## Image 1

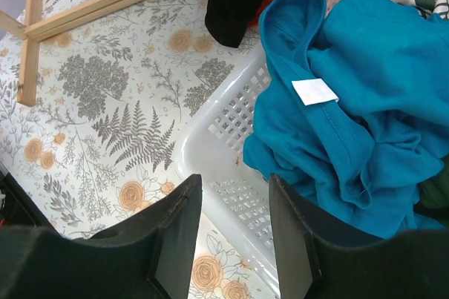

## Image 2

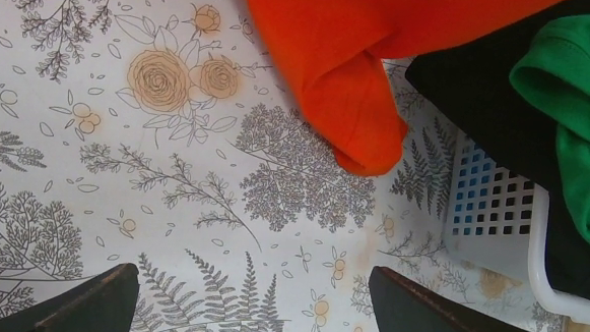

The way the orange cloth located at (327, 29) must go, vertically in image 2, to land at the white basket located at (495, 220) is down.
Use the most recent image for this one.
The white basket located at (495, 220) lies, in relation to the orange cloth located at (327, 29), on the right side of it in the image.
